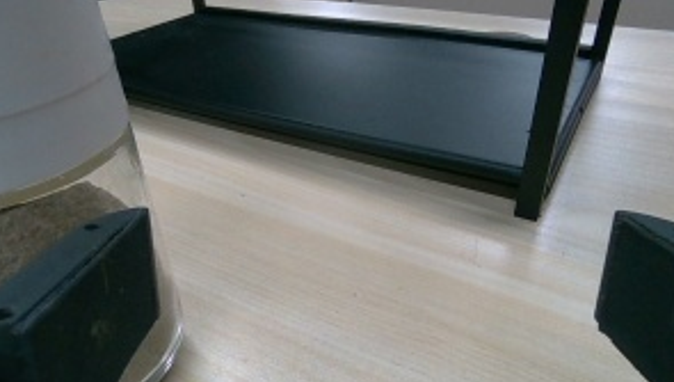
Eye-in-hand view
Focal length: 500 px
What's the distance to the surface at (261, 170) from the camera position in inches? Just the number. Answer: 10.7
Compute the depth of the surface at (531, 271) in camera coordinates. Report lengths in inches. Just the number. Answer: 7.9
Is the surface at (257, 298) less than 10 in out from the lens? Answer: yes
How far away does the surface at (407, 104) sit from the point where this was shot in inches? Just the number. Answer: 12.4
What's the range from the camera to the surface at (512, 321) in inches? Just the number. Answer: 7.0
